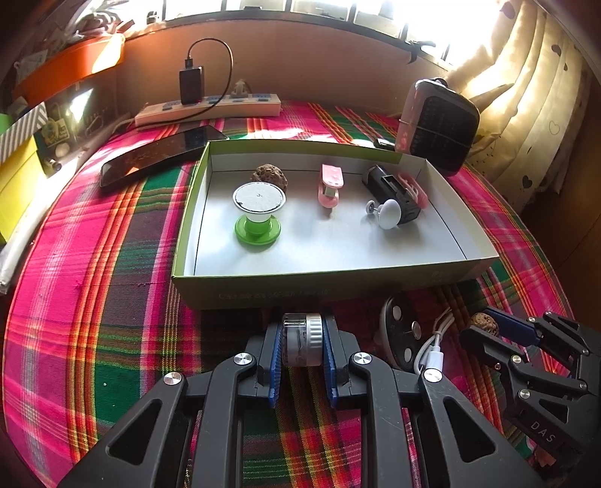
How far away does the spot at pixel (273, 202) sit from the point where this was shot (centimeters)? Roughly 14.0 cm from the viewpoint.
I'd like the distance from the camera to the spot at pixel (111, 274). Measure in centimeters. Maybe 12.6 cm.
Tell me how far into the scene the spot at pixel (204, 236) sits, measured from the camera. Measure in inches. It's about 6.1 in away.
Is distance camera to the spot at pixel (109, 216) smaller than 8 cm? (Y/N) N
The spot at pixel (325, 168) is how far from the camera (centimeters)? I'd estimate 19.4 cm.
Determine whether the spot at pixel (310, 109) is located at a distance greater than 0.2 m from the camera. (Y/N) Y
